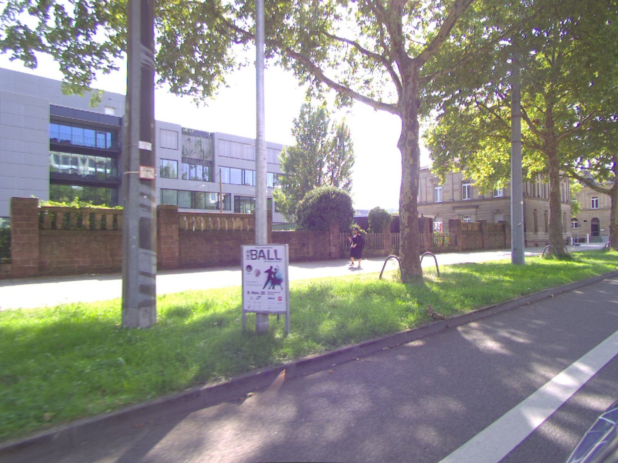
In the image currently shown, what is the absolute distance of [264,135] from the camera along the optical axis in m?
5.33

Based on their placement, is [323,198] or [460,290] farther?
[323,198]

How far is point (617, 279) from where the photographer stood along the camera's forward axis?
464 inches

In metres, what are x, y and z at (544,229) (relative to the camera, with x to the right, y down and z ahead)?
(26.34, -0.26, 43.37)

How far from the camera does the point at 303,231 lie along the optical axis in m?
20.0

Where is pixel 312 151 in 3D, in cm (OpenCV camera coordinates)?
(36, -769, 3810)

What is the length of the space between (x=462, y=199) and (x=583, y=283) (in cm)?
3639

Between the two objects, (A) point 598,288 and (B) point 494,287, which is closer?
(B) point 494,287

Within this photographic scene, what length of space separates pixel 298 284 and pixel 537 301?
5388 millimetres

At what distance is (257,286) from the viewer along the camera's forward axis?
9480 millimetres

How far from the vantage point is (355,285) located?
9302 mm

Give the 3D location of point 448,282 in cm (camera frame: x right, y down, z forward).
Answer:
(356, 125, 988)

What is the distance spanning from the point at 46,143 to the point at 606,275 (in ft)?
159

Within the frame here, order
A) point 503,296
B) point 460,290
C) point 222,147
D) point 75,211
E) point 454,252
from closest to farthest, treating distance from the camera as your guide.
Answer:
point 503,296 < point 460,290 < point 75,211 < point 454,252 < point 222,147

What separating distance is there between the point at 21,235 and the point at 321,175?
2656 cm

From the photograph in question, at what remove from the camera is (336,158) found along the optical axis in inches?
1443

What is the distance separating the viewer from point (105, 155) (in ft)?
157

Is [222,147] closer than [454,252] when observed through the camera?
No

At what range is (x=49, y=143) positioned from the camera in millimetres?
43237

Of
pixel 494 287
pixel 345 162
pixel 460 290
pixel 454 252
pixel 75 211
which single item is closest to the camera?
pixel 460 290

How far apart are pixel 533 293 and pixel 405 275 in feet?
10.7

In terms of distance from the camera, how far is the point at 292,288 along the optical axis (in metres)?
9.23

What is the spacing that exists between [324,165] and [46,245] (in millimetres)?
27389
